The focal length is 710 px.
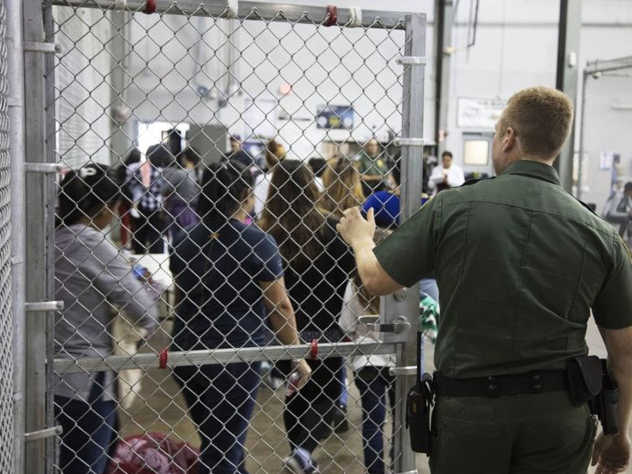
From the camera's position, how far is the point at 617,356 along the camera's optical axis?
2.12 metres

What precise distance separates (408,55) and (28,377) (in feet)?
4.92

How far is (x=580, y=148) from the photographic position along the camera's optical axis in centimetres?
1032

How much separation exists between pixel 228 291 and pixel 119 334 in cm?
43

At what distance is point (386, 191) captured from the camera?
4102 millimetres

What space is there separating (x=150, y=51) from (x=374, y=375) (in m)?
12.0

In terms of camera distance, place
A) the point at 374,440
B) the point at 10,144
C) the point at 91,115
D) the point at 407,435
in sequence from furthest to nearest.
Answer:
the point at 91,115 > the point at 374,440 > the point at 407,435 > the point at 10,144

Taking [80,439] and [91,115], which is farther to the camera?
[91,115]

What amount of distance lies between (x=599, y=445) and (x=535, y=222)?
799 millimetres

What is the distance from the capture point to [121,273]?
2504 millimetres

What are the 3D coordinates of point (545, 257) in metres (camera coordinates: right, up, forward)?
(0.63, -0.06, 1.96)

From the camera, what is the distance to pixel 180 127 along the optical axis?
12622 millimetres

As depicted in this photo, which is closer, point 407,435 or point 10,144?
point 10,144

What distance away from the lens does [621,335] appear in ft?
6.83

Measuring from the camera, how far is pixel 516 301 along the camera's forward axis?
6.39 feet

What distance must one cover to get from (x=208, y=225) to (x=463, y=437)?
131cm

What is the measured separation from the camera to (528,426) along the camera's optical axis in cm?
195

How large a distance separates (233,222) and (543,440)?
55.5 inches

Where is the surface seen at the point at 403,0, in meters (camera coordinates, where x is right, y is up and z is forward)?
(1.70, 4.62, 13.86)

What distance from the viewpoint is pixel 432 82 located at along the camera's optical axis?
1429cm

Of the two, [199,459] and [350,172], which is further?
[350,172]

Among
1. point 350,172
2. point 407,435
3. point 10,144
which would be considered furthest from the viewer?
point 350,172

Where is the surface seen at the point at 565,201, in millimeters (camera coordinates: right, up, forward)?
(706, 99, 2012)
